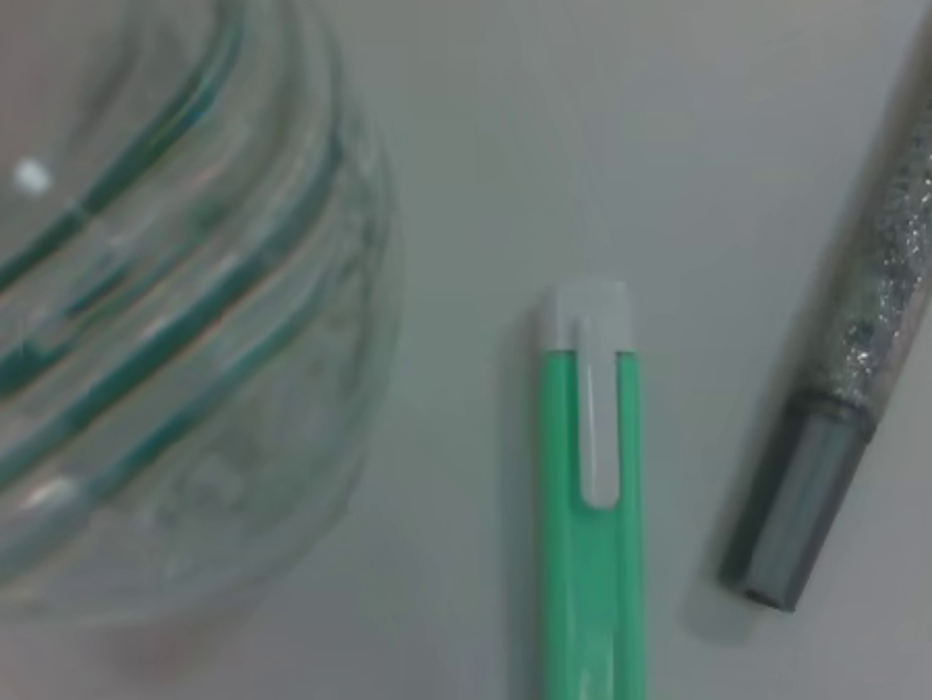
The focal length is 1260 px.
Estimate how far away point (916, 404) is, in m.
0.212
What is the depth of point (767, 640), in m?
0.205
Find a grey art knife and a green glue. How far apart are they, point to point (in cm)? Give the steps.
Grey art knife: at (875, 303), depth ≈ 20.5 cm
Green glue: at (595, 593), depth ≈ 19.7 cm
Gap across the image ≈ 6.5 cm
Depth gap = 20.5 − 19.7 = 0.8 cm
Distance = √(gap across the image² + depth gap²) = √(6.5² + 0.8²) = 6.5 cm
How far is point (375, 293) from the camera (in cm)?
21.2
